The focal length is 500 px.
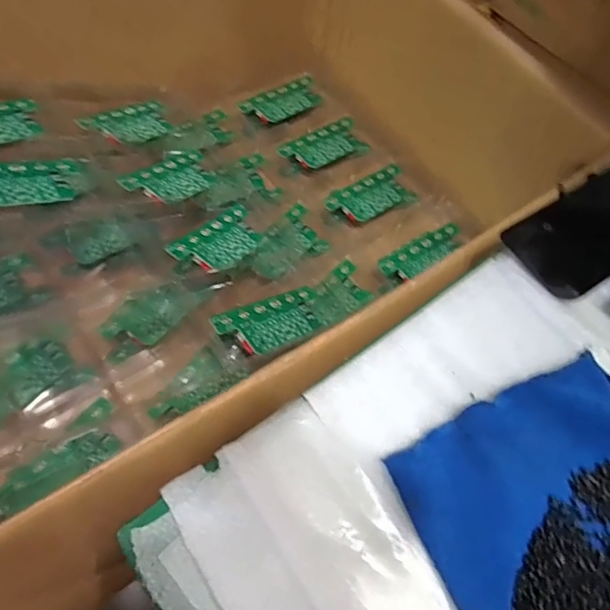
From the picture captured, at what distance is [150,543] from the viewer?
0.24 meters

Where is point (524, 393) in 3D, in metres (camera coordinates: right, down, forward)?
(0.121, 0.049, 0.279)

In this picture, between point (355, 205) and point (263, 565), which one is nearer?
point (263, 565)

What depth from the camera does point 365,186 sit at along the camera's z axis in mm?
672

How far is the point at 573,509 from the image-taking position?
26.5 cm

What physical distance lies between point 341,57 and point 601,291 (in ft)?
1.81

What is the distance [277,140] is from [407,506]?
57.2cm

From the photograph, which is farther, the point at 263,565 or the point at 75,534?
the point at 75,534

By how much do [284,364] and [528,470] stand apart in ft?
0.50

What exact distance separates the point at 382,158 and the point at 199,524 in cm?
59.8

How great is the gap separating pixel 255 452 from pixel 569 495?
16.8 centimetres

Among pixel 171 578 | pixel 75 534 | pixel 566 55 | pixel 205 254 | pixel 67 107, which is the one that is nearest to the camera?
pixel 171 578

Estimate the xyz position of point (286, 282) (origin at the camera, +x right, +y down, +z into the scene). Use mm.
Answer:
(-21, -25, 575)

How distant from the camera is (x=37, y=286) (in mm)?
573

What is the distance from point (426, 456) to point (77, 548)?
0.23 meters

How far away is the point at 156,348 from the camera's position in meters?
0.55

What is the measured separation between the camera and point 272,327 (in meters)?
0.48

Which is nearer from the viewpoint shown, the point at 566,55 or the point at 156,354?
the point at 156,354

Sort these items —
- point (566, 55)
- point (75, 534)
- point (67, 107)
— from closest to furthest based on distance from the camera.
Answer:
point (75, 534), point (67, 107), point (566, 55)

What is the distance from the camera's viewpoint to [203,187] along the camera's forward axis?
58.6 centimetres

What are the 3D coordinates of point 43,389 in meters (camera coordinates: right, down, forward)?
(-0.260, 0.084, 0.502)

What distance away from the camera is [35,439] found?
467mm

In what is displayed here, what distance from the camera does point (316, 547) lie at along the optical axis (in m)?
0.24
